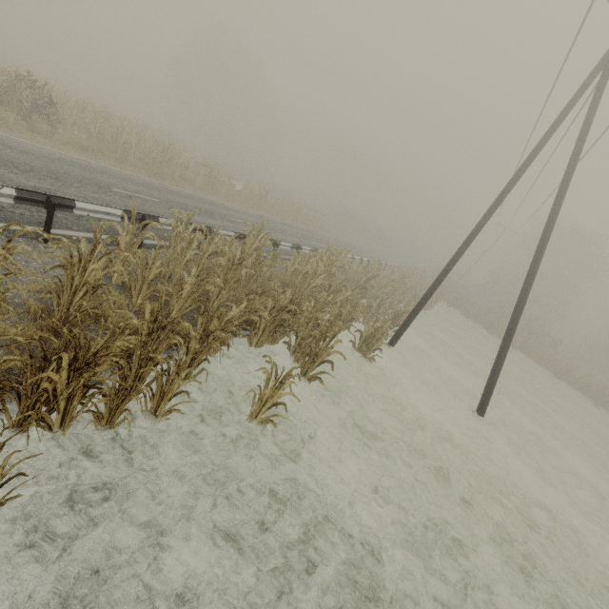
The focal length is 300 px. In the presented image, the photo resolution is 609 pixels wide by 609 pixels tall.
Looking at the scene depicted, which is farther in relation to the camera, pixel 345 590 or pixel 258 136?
pixel 258 136

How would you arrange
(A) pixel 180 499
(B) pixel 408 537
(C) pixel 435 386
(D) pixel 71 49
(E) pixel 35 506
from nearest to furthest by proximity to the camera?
(E) pixel 35 506
(A) pixel 180 499
(B) pixel 408 537
(C) pixel 435 386
(D) pixel 71 49

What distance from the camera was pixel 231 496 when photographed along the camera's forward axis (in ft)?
13.9

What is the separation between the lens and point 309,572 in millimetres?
3908

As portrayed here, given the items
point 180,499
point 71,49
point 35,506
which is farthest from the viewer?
point 71,49

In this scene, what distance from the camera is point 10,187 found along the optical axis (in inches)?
219

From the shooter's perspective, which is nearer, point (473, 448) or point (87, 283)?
point (87, 283)

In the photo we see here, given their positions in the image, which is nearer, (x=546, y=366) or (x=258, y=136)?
(x=546, y=366)

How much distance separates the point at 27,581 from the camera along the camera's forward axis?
2676 millimetres

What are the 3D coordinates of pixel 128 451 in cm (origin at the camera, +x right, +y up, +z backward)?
(-233, -195, -404)

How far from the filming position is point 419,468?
6902mm

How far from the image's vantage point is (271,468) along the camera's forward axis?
4.94 meters

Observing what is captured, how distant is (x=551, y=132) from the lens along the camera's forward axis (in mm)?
9359

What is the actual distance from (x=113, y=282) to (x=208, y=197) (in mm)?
13897

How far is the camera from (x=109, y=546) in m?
3.15

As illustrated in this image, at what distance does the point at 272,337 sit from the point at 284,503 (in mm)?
3440
